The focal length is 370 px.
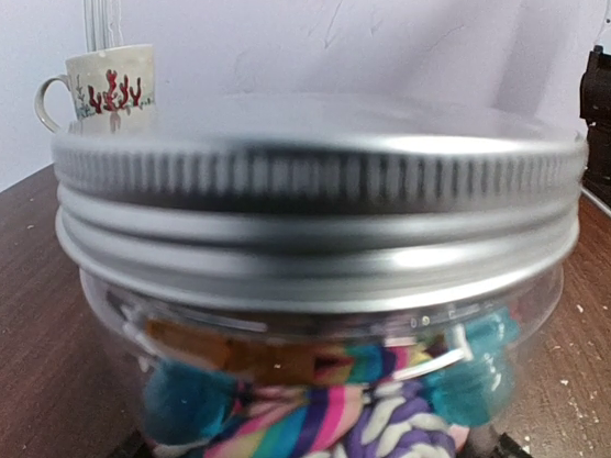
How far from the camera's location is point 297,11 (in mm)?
514

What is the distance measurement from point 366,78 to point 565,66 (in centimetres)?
34.1

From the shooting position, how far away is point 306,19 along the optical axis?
51.8 cm

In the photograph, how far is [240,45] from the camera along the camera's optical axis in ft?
1.817

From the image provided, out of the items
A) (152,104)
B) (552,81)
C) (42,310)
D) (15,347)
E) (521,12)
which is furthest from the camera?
(552,81)

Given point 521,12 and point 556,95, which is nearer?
point 521,12

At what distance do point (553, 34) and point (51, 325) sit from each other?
709mm

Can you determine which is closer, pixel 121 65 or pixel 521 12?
pixel 121 65

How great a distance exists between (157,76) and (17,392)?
0.610m

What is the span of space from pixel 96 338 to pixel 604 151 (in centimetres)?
49.0

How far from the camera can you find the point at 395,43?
512mm

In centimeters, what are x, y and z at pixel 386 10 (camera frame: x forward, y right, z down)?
(49.1, 12.1, -33.6)

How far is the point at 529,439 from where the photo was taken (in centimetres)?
10.5

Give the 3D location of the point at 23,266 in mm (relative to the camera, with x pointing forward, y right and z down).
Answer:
(216, -207, 25)

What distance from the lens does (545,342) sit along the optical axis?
14.9 cm

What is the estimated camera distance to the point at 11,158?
0.413 m

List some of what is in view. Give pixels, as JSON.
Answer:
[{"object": "candies", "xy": [317, 429]}]

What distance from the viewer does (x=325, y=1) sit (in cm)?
50.0
